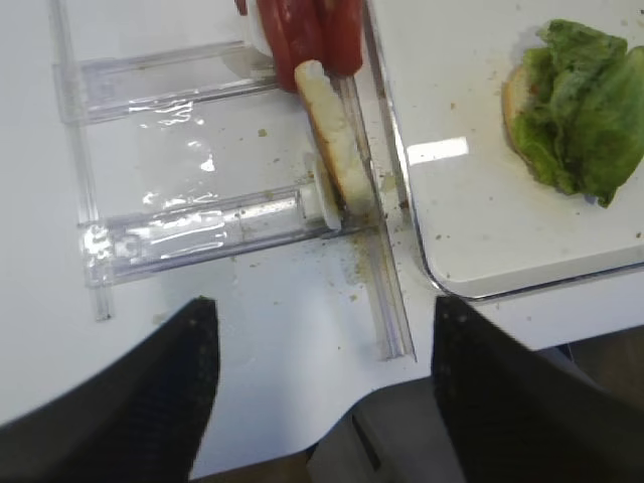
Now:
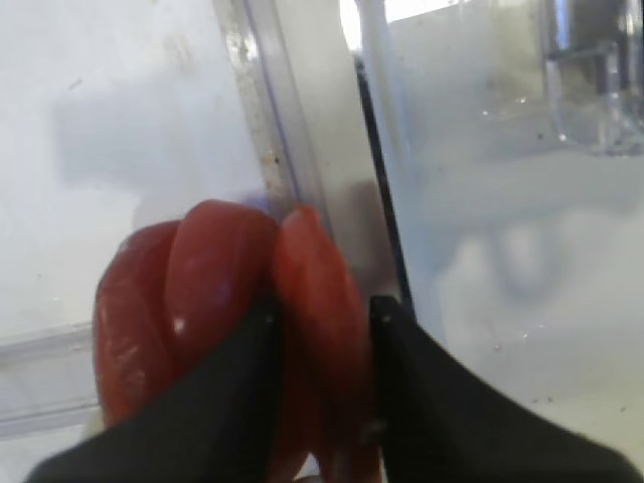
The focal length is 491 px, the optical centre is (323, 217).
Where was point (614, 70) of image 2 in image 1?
out of view
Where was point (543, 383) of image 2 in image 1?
[431, 76]
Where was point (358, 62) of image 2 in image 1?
out of view
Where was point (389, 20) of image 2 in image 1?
out of view
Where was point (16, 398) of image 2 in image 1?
[149, 89]
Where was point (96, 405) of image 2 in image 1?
[197, 92]
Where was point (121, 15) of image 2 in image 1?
out of view
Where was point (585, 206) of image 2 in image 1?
out of view
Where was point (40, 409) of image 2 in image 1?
[162, 95]
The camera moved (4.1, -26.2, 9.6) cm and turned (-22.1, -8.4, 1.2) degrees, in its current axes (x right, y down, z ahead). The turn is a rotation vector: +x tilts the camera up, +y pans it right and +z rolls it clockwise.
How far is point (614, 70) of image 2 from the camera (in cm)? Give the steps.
In image 1: out of view, so can't triangulate
Depth by eye ≈ 9.2 cm
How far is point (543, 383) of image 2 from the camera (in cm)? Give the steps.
In image 1: (431, 76)
Lens distortion: small
Without the rotation = (431, 76) rotated by (22.1, 8.4, -1.2) degrees = (539, -188)
Disparity in y = -188 − 383 = -571 px
Pixels from centre = -188 − 217 = -405 px
Depth = (focal length × move down − pixels from centre × move ahead) / disparity = (491 × (-26.2) − (-405) × 9.6) / (-571) = (-12864.2 − (-3888)) / (-571) = -8976.2 / (-571) = 15.7 cm
